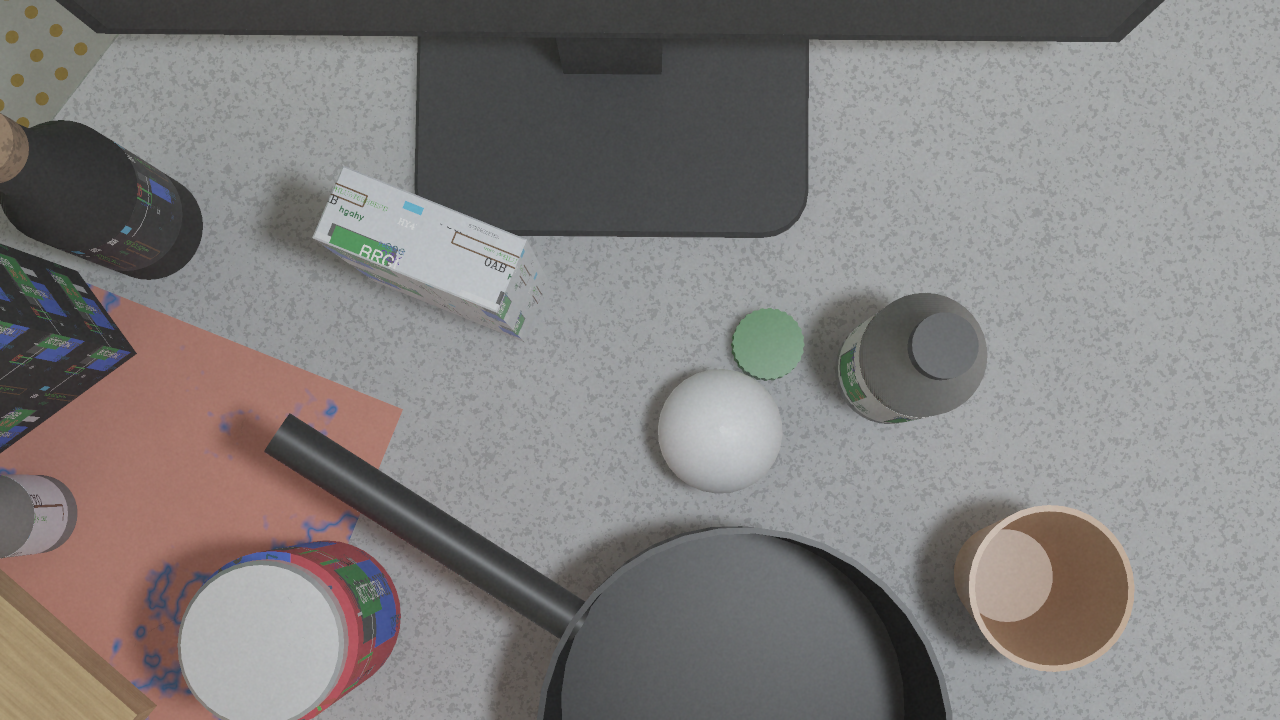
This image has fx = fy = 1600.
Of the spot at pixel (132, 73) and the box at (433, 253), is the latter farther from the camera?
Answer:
nope
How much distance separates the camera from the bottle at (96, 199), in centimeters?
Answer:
75
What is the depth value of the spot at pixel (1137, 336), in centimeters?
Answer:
89
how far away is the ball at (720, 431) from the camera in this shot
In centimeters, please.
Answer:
82
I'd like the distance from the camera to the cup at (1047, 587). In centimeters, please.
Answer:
88
